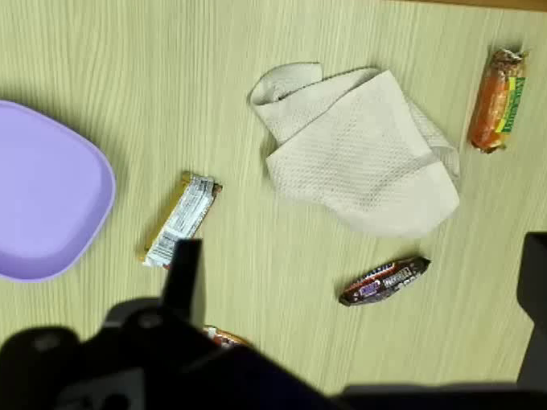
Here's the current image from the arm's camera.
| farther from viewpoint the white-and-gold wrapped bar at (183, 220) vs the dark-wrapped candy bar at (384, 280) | dark-wrapped candy bar |
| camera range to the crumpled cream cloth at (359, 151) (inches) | 27 |
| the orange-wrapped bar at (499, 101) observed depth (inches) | 27 |
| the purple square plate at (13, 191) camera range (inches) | 25 |
